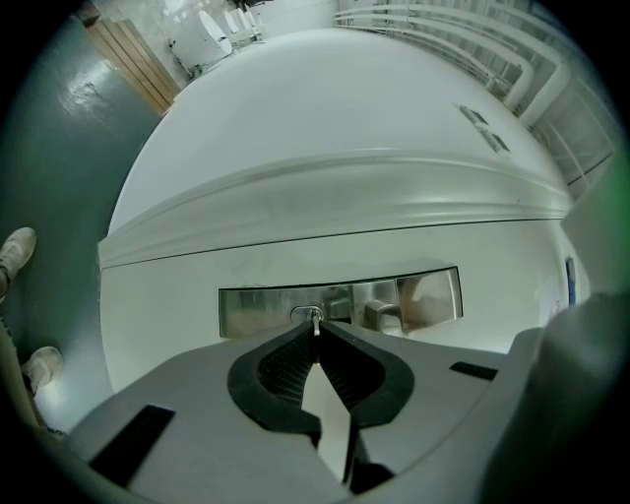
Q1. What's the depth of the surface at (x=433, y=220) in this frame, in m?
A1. The distance between the lens and the surface at (x=433, y=220) is 0.167 m.

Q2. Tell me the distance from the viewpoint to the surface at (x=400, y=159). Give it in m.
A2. The distance between the lens and the surface at (x=400, y=159) is 0.166 m.

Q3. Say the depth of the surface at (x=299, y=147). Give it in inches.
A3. The surface at (x=299, y=147) is at a depth of 8.0 in.

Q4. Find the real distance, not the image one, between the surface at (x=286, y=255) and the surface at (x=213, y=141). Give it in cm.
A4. Measured point to point, the surface at (x=286, y=255) and the surface at (x=213, y=141) are 34.3 cm apart.

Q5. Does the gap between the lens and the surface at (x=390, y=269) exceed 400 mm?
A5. no

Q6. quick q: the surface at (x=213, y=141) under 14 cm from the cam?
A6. no

